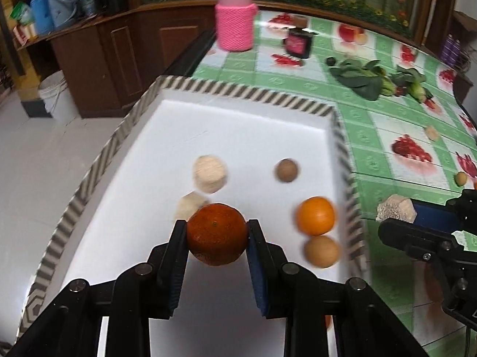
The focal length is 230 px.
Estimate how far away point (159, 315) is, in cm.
6.6
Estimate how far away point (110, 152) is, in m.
0.192
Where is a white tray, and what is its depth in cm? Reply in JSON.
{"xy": [216, 351], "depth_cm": 11.9}
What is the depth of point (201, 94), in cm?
26.8
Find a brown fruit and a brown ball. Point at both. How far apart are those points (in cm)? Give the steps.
Brown fruit: at (216, 229), depth ≈ 10.3 cm
Brown ball: at (287, 170), depth ≈ 19.8 cm
Difference across the image ≈ 7.0 cm
Depth difference = 19.8 − 10.3 = 9.5 cm
Total distance = √(difference across the image² + depth difference²) = √(7.0² + 9.5²) = 11.8 cm
